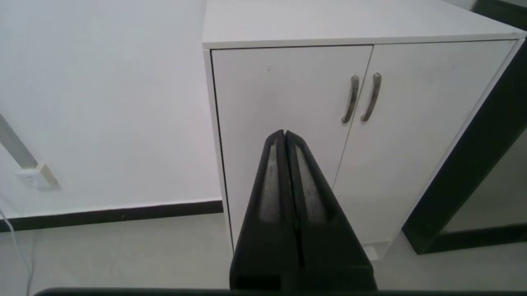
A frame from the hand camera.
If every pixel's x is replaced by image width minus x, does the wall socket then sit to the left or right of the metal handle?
Right
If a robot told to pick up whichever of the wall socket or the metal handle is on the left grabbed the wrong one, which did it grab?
The metal handle
